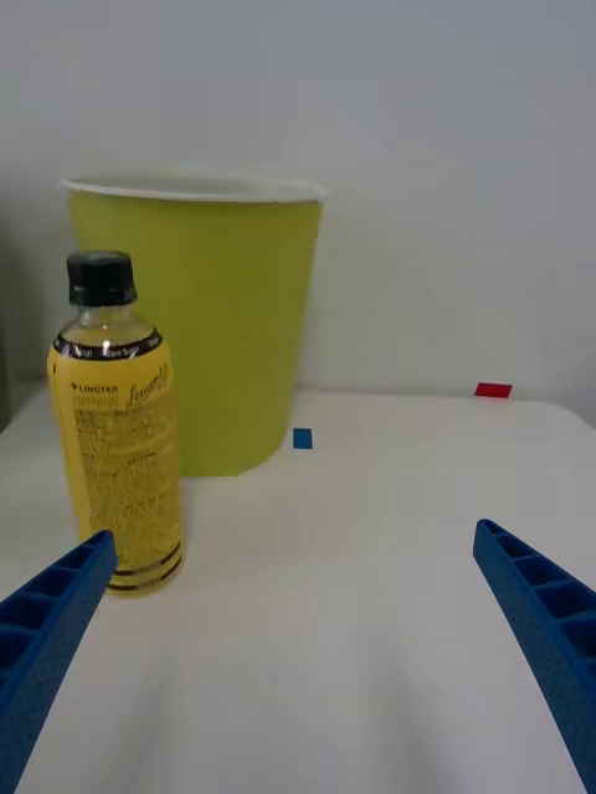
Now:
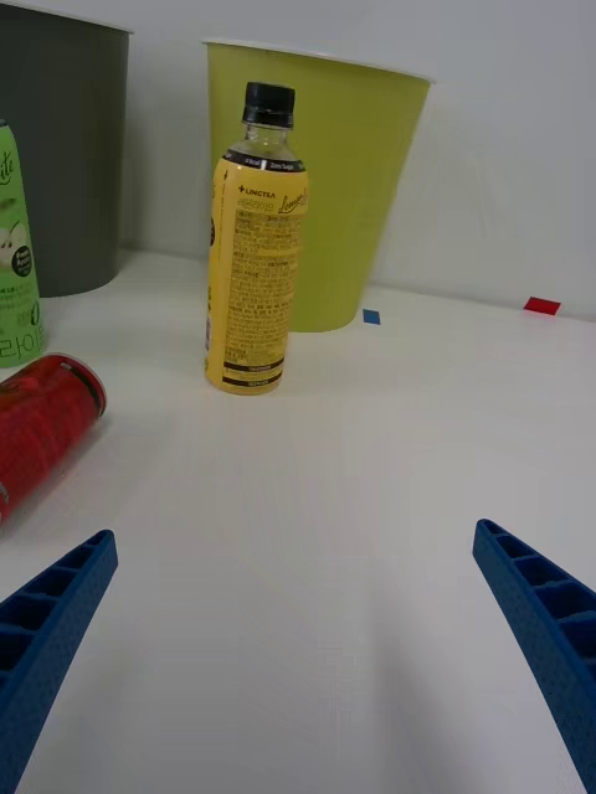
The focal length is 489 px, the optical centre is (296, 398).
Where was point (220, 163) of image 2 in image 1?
[50, 351]
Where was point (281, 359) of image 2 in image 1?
[174, 548]
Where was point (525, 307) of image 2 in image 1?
[476, 392]
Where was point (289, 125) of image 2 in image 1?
[131, 300]
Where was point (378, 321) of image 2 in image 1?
[309, 444]
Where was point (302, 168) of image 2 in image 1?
[155, 343]
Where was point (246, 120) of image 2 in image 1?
[72, 302]
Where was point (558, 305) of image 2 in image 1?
[510, 388]
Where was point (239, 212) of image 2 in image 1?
[77, 411]
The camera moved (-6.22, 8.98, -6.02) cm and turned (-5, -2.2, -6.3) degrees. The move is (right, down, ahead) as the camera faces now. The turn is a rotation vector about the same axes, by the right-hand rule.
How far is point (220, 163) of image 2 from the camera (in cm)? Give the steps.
Match in image 1: (50, 351)
Lens distortion: small
With the camera's turn undone = (50, 351) rotated by (5, 2.2, 6.3) degrees = (79, 283)
Disparity in x = 79 − 220 = -141 px
Pixels from centre = 79 − 296 = -217 px
Depth = (focal length × move right − pixels from centre × move ahead) ÷ disparity = (489 × (-6.22) − (-217) × (-6.02)) ÷ (-141) = (-3041.58 − 1306.34) ÷ (-141) = -4347.92 ÷ (-141) = 30.8 cm
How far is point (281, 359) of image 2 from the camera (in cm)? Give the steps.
Match in image 1: (174, 548)
Lens distortion: small
With the camera's turn undone = (174, 548) rotated by (5, 2.2, 6.3) degrees = (183, 489)
Disparity in y = 489 − 359 = 130 px
Pixels from centre = 489 − 398 = 91 px
Depth = (focal length × move down − pixels from centre × move ahead) ÷ disparity = (489 × 8.98 − 91 × (-6.02)) ÷ 130 = (4391.22 − (-547.82)) ÷ 130 = 4939.04 ÷ 130 = 38.0 cm
